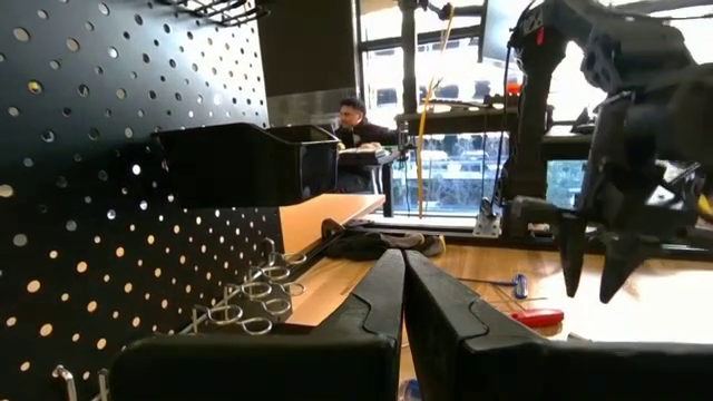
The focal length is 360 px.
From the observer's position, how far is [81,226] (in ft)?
0.70

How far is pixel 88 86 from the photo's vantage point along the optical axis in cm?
21.5

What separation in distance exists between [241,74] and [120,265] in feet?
0.73

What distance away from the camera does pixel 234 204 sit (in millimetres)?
241

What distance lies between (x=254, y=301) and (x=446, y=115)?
0.90m

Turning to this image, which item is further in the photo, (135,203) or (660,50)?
(660,50)

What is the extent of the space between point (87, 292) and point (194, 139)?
0.368 ft

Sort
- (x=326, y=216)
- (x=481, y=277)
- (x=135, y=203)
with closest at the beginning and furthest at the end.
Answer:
(x=135, y=203), (x=481, y=277), (x=326, y=216)

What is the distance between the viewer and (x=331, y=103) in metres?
3.58

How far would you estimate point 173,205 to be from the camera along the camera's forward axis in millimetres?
281

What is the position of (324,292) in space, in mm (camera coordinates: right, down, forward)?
(-57, 144, 589)

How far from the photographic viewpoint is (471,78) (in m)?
3.14

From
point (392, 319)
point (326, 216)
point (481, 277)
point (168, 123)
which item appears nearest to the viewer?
point (392, 319)

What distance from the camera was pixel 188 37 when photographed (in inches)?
11.67

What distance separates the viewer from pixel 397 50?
11.420 feet

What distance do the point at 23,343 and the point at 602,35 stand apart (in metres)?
0.51

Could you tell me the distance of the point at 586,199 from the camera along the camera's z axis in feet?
1.22

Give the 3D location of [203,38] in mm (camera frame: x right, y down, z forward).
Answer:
(-137, -145, 313)

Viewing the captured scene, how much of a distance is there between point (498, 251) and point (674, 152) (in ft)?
1.51

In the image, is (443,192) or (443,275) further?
(443,192)

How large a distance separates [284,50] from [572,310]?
145.50 inches

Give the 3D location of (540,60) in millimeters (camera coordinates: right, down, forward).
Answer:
(295, -233, 581)
